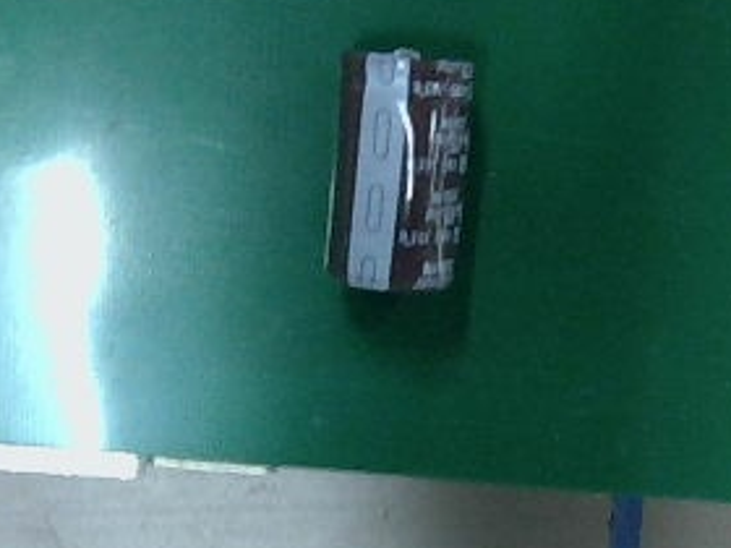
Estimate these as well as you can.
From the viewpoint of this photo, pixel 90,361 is 278 mm away.
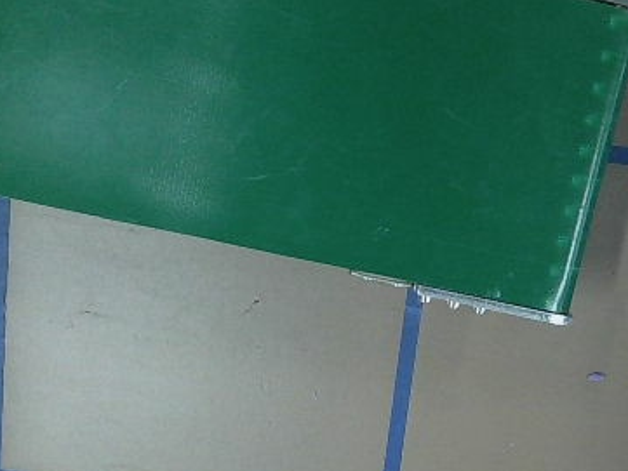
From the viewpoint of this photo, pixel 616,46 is 380 mm away.
